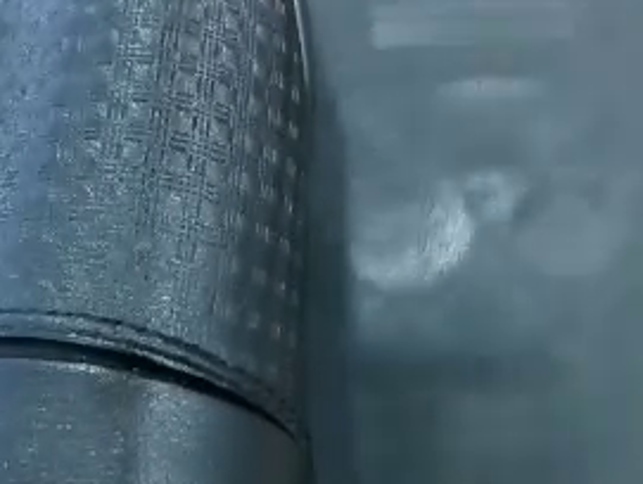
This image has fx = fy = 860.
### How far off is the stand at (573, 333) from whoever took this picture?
25.5 centimetres

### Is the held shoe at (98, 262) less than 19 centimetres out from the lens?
yep

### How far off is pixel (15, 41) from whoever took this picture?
11.4 centimetres

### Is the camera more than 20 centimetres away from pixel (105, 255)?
nope

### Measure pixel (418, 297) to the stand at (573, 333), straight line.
4.9 centimetres

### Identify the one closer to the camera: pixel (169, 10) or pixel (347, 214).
pixel (169, 10)

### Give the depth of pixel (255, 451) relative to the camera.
10.4 centimetres

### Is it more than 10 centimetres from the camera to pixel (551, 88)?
yep

